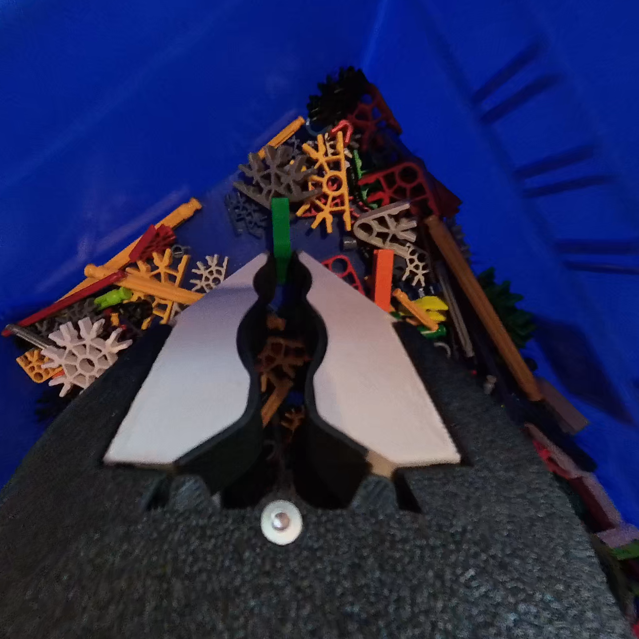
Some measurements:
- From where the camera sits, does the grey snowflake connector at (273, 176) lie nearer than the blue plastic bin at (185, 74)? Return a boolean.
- False
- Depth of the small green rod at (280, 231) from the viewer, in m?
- 0.127 meters.
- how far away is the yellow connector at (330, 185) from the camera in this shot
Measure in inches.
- 5.6 inches.
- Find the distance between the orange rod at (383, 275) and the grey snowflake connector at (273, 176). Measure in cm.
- 5.7 centimeters.
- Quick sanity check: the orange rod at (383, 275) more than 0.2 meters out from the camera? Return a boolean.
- False
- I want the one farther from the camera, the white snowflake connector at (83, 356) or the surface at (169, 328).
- The white snowflake connector at (83, 356).
